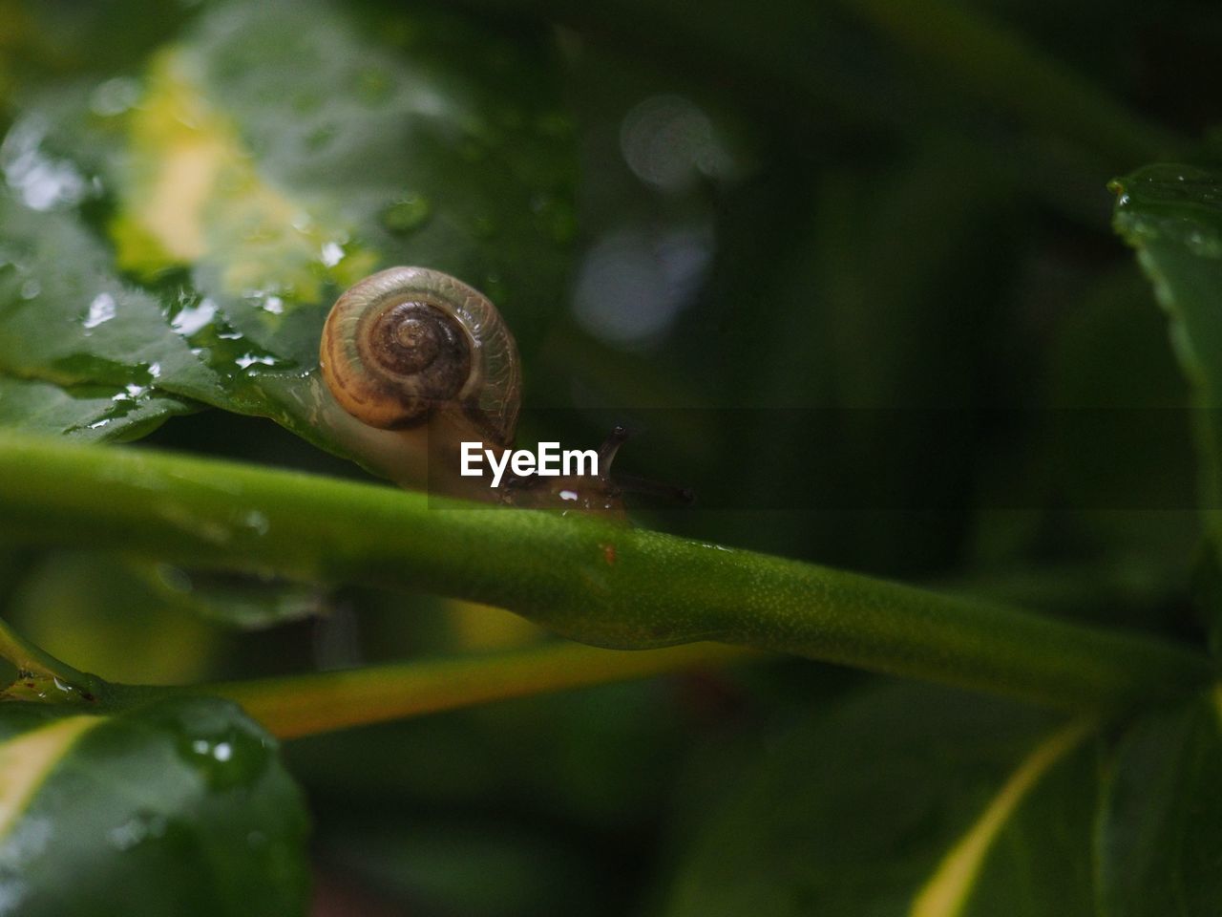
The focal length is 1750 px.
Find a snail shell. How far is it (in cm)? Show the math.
Position in the image: (422, 353)
Opposite edges: (326, 322), (519, 388)
Apparent span = √((519 - 326)² + (388 - 322)²) = 204 px
Real span ≈ 1.2 cm
Distance = focal length × real span / apparent span = 1750 × 1.2 / 204 = 10.3 cm
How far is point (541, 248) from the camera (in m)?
0.106
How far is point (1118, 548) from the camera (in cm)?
13.3
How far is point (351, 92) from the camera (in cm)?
11.4
